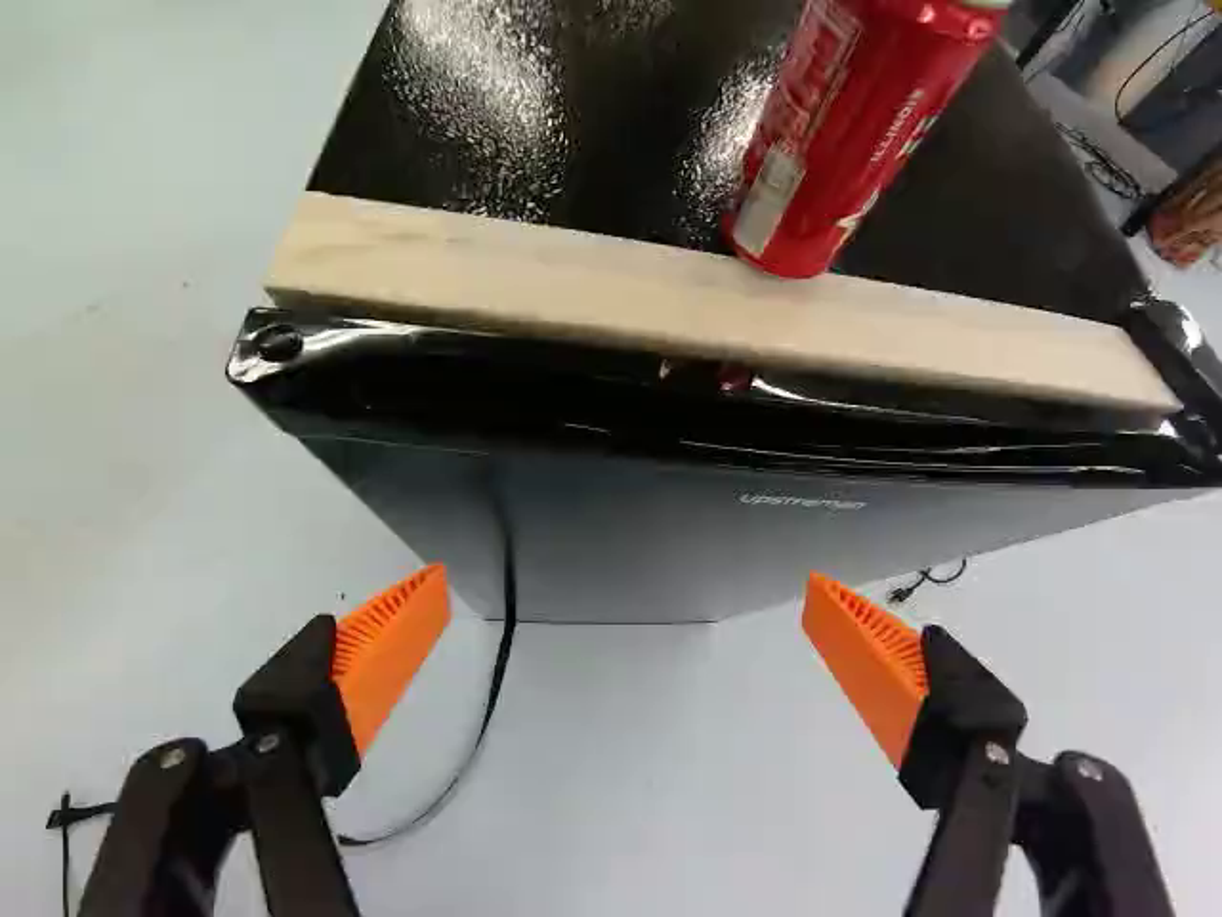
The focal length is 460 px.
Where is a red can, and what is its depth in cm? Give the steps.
Position in the image: (850, 125)
Edge pixels: (783, 63), (910, 153)
Size in pixels = sqrt((910 - 783)^2 + (153 - 63)^2) = 156 px
Actual size: about 5.3 cm
Depth = focal length * actual size / size in pixels = 460 * 5.3 / 156 = 15.6 cm
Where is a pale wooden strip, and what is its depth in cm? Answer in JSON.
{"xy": [669, 302], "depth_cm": 19.4}
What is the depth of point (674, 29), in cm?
29.0
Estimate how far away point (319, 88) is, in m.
1.35
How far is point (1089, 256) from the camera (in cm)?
27.7
